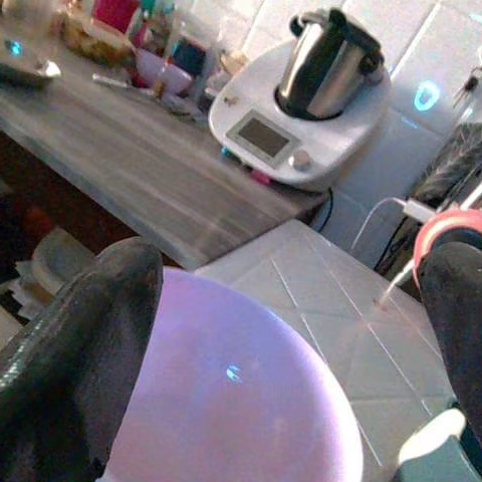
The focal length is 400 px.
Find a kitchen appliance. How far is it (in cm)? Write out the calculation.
Location: (309, 102)
Edge pixels: (250, 166), (369, 35)
Span in the image = √((369 − 250)² + (166 − 35)²) = 177 px
Real span ≈ 30.8 cm
Distance = focal length × real span ÷ span in the image = 400 × 30.8 ÷ 177 = 69.6 cm
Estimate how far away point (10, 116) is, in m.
0.435
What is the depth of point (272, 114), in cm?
77.7
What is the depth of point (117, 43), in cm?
87.0
